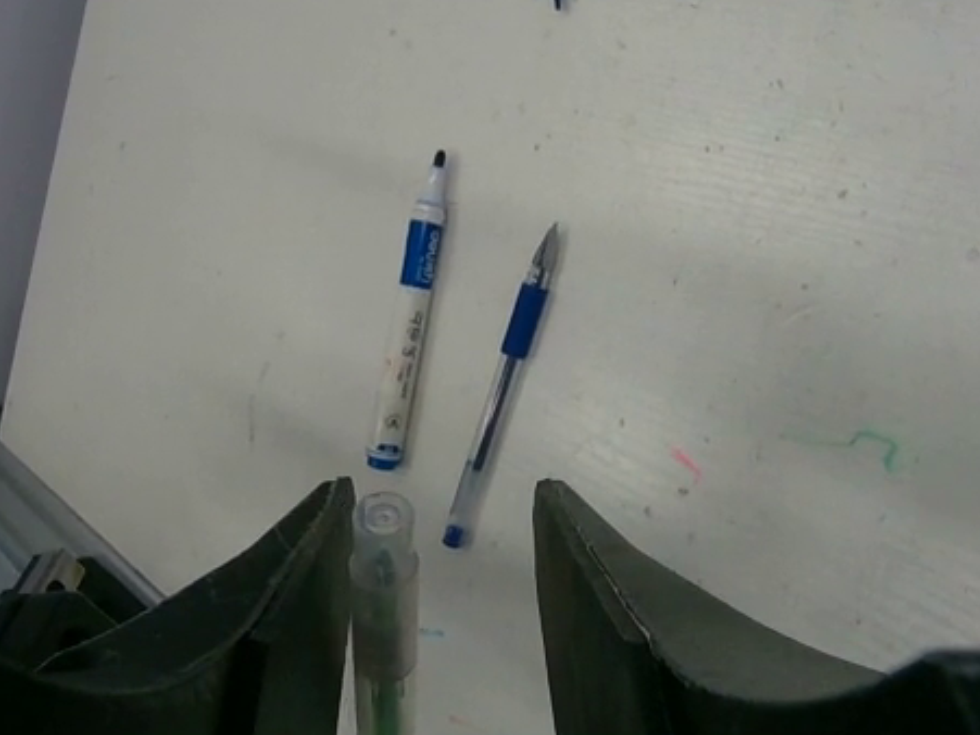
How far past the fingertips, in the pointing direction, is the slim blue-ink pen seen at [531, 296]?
About 0.149 m

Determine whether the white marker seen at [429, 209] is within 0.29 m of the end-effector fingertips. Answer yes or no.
Yes

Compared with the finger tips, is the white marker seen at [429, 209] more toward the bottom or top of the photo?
Top

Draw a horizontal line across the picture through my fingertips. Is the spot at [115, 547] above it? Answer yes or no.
No

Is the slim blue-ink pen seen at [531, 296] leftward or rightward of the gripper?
Right

